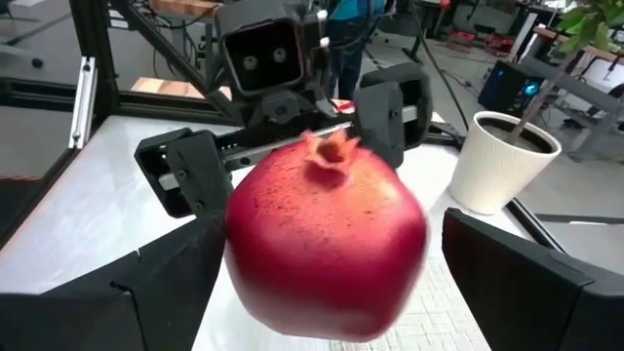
Is the red pomegranate at column 326, row 220's width under 6.1 inches?

Yep.

Checking: how far is the red pomegranate at column 326, row 220 from my camera right now in inches? Round it. Leave out the unit.

4

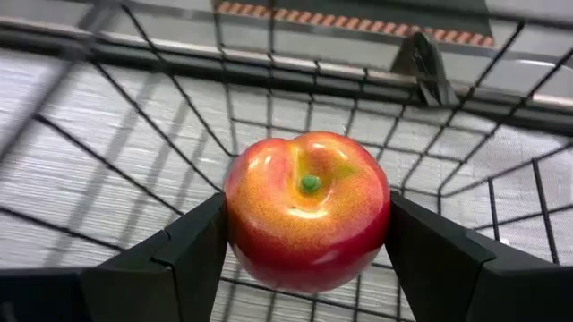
Checking: how far is the apple at column 307, row 190 from my camera right now in inches? Round it. Leave out the unit.

4

